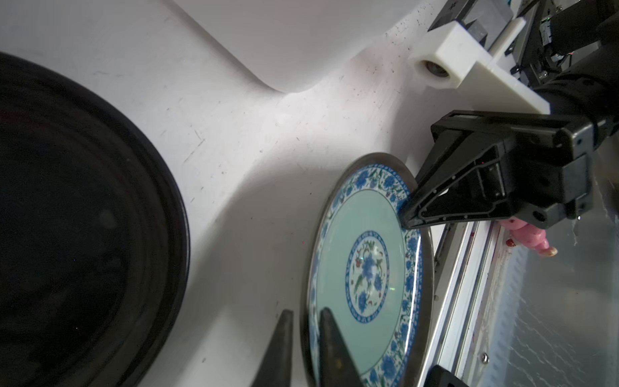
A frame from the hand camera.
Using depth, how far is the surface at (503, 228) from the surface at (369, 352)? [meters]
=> 0.244 meters.
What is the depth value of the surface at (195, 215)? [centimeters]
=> 12.3 centimeters.
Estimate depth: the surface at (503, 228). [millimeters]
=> 281 millimeters.
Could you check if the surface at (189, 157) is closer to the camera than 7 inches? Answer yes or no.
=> Yes.
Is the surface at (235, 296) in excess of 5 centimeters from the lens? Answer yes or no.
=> Yes.
